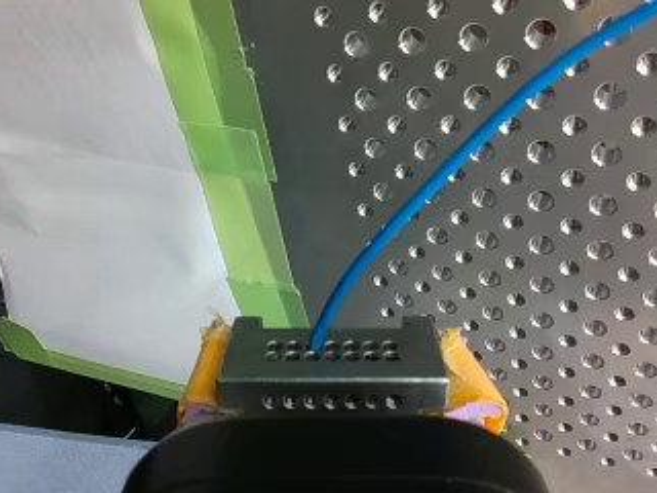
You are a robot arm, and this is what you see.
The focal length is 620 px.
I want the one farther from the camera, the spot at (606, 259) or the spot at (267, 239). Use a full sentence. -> Given the spot at (606, 259) and the spot at (267, 239), the farther one from the lens is the spot at (267, 239).
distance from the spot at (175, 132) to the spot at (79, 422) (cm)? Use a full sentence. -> The vector from the spot at (175, 132) to the spot at (79, 422) has a length of 67.9 centimeters.
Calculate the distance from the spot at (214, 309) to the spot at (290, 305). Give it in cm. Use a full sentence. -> The actual distance between the spot at (214, 309) and the spot at (290, 305) is close to 5.8 centimeters.
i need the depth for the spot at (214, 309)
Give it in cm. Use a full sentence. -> Seen from the camera, the spot at (214, 309) lies at a depth of 35.9 centimeters.
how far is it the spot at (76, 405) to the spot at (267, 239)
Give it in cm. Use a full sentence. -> The distance from the spot at (76, 405) to the spot at (267, 239) is 65.3 centimeters.
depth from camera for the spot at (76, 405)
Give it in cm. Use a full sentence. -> In camera coordinates, the spot at (76, 405) has a depth of 83.0 centimeters.
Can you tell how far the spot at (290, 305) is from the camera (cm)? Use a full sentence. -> The camera sees the spot at (290, 305) at a depth of 32.5 centimeters.
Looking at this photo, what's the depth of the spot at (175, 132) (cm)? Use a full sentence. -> From the look of it, the spot at (175, 132) is 28.0 centimeters from the camera.
